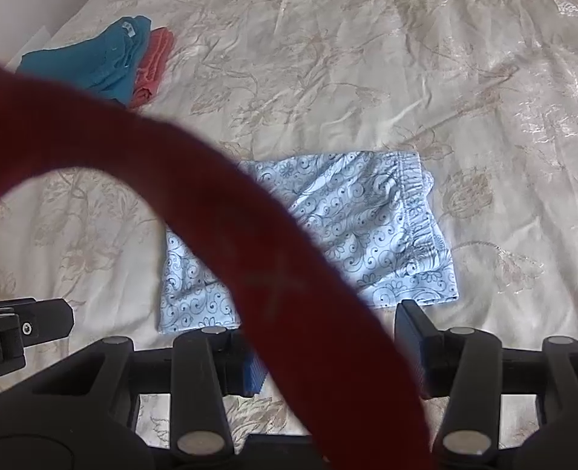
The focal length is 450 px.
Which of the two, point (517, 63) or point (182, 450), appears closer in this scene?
point (182, 450)

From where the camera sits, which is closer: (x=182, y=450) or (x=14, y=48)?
(x=182, y=450)

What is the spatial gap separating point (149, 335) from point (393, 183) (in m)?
0.268

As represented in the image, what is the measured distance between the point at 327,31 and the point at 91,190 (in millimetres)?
396

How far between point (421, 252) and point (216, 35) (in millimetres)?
523

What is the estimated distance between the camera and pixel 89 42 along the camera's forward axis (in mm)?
686

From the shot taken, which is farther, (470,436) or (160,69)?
(160,69)

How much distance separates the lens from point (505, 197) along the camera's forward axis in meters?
0.389

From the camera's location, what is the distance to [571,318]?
314mm

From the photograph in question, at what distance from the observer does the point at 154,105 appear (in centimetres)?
61.8

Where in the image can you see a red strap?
[187,186]

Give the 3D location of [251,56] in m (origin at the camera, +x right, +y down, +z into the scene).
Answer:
(-0.058, -0.257, 0.620)

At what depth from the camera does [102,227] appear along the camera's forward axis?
507 millimetres

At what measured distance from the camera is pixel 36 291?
1.600 ft

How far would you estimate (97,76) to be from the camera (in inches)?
23.62

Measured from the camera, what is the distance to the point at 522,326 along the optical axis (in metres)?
0.322

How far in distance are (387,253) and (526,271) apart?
12.3 centimetres

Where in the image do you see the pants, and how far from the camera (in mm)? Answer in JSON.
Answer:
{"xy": [362, 227], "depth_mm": 389}

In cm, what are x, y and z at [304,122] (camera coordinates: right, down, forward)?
(1.7, -13.0, 51.1)
